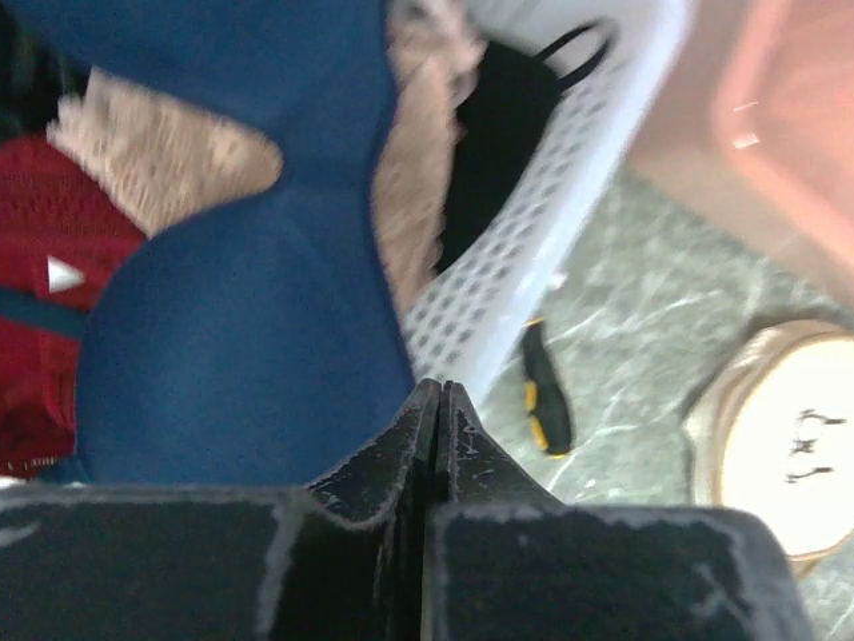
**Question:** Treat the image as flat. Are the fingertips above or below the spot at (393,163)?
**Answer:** Below

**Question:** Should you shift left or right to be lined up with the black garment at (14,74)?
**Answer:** Left

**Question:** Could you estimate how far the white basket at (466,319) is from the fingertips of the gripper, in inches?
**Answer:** 4.1 in

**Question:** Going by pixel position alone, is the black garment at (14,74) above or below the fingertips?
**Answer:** Above

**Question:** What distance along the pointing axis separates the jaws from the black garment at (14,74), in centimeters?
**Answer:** 12.0 cm

